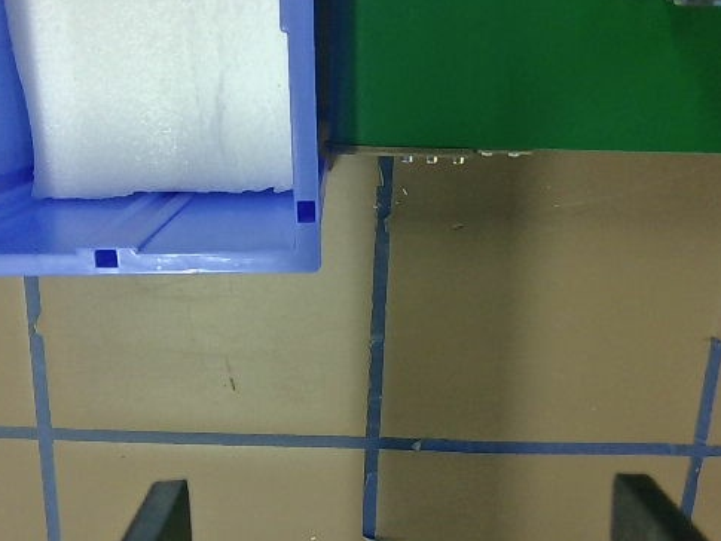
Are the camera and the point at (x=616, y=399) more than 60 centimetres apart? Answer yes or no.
no
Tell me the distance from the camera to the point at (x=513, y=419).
approx. 50.9 centimetres
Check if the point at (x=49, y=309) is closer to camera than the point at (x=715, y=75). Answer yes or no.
no
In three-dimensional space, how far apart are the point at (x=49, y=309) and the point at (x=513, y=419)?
approx. 33.9 centimetres
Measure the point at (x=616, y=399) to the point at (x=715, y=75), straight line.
approx. 24.1 centimetres
